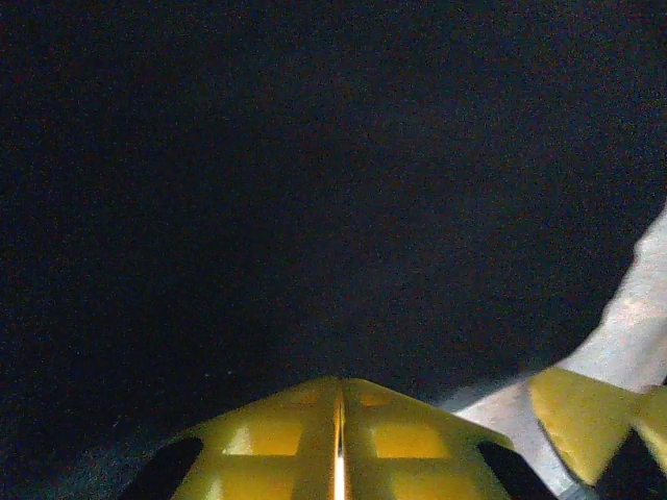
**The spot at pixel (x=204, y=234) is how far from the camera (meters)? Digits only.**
0.10

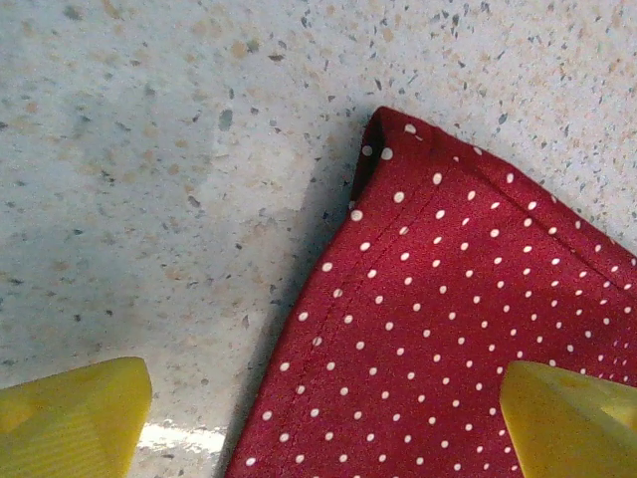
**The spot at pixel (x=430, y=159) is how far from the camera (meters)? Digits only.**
0.11

